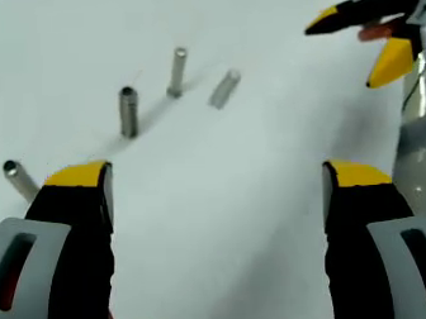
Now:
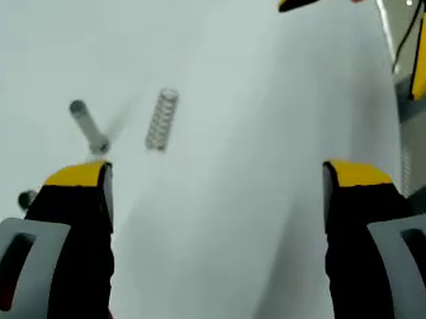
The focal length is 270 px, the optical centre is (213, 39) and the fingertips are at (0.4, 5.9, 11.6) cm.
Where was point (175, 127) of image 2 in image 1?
[232, 100]
